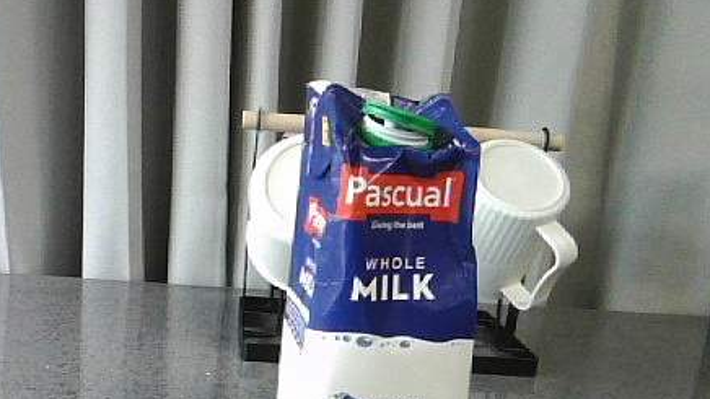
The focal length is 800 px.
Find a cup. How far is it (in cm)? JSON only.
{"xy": [521, 186], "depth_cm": 55.2}
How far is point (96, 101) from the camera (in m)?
0.735
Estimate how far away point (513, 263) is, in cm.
57.2
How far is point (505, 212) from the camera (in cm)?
53.7
